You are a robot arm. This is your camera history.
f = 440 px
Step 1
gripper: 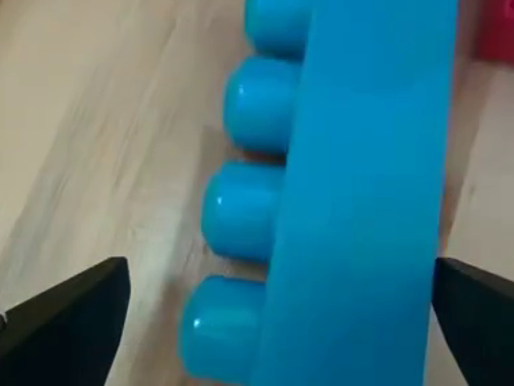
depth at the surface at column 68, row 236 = 137 mm
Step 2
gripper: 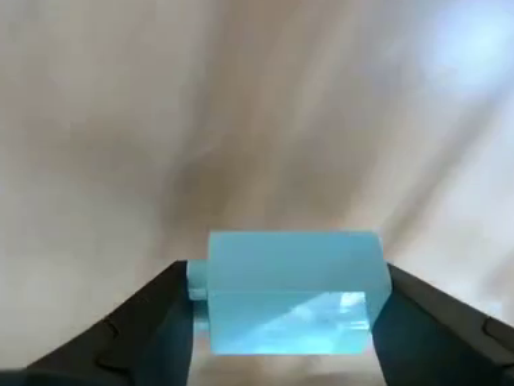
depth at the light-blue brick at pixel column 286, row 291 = 85 mm
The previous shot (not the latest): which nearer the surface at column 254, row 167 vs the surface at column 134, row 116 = the surface at column 254, row 167
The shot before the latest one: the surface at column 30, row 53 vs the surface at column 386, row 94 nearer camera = the surface at column 386, row 94
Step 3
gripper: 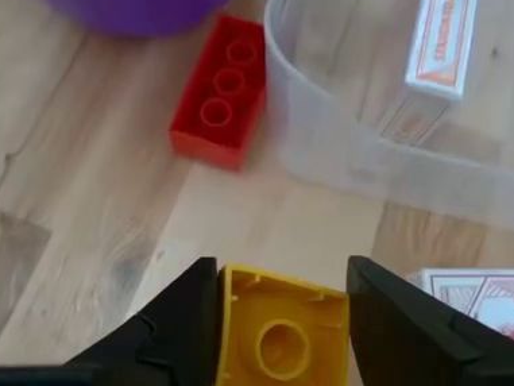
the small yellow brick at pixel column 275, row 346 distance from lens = 96 mm
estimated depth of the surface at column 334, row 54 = 223 mm
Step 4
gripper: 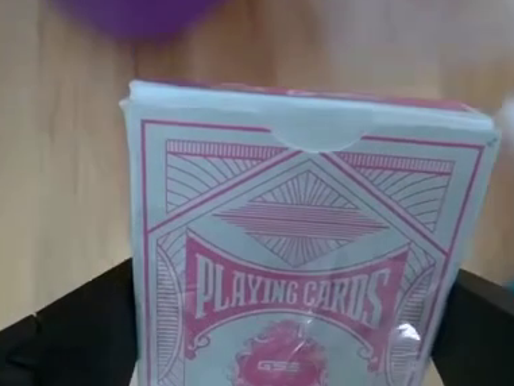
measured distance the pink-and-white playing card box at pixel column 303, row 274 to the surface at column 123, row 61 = 192 mm
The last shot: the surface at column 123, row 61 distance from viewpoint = 239 mm
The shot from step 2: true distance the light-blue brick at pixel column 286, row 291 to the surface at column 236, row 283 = 10 mm
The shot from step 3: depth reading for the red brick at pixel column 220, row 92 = 185 mm
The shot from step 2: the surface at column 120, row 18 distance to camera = 83 mm
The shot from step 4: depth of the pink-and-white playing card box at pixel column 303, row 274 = 90 mm
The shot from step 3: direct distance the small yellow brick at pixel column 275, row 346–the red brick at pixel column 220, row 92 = 119 mm
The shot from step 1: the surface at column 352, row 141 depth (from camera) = 107 mm
